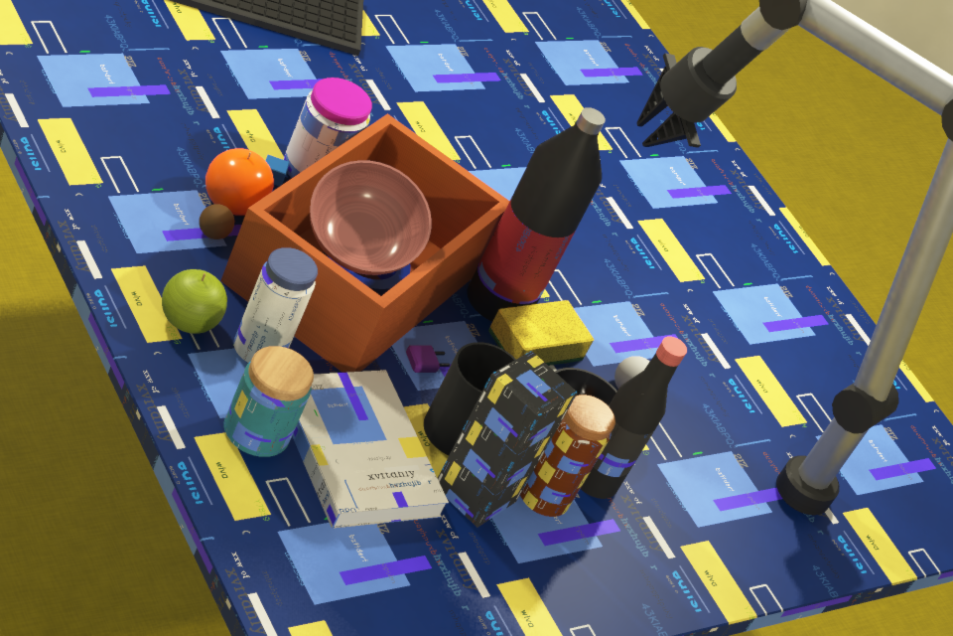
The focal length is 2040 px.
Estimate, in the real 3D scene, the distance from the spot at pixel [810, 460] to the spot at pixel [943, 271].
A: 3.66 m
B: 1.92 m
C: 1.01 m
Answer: B
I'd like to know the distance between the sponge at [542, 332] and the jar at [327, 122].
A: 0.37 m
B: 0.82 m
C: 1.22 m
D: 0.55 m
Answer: A
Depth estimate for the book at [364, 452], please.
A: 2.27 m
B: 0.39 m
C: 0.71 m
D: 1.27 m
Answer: A
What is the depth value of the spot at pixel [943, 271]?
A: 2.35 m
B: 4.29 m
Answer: B
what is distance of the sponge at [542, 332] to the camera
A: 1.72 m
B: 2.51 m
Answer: B
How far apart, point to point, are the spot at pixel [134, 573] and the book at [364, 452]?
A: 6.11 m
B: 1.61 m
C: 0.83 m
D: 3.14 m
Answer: C
